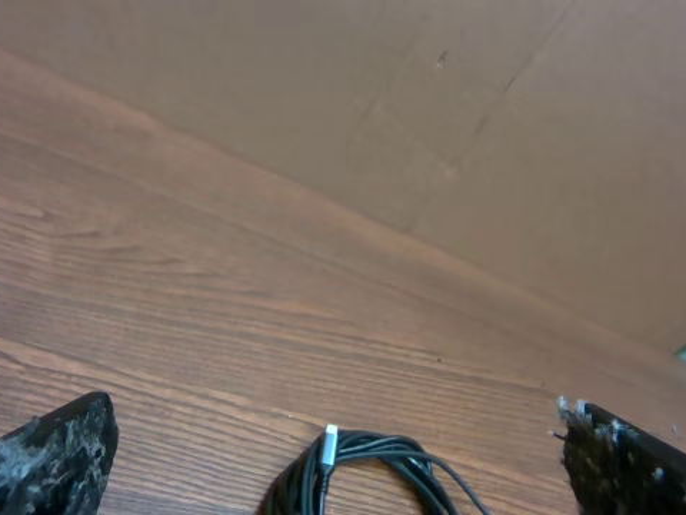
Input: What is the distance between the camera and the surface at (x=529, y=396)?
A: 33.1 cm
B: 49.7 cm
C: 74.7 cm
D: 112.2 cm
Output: B
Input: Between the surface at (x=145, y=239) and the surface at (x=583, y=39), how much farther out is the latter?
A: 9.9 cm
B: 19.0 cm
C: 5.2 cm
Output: B
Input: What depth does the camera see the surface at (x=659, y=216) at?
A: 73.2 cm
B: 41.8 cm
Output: A
